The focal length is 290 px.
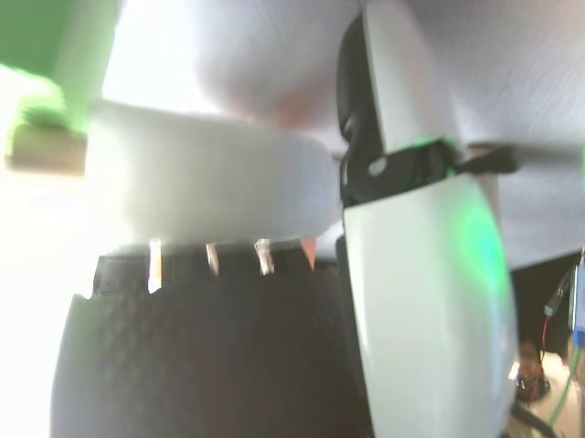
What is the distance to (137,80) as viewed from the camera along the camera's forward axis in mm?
137

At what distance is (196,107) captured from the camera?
154 millimetres

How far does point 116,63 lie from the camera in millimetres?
127

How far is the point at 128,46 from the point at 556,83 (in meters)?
0.181

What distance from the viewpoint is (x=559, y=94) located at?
0.119 m

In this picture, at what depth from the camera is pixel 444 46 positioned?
0.105m

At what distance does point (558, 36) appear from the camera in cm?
9.4

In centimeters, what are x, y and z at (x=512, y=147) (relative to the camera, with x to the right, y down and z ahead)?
(12.5, -5.0, 16.1)

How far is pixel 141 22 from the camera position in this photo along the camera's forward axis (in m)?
0.108

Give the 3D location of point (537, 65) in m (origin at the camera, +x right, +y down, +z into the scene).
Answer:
(0.095, -0.066, 0.106)

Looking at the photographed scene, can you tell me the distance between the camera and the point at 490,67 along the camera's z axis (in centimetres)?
11.1

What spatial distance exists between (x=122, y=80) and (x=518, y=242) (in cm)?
45.3

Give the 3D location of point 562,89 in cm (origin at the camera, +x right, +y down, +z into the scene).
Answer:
(11.5, -6.2, 11.6)

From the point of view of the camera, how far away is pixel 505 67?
0.110 meters
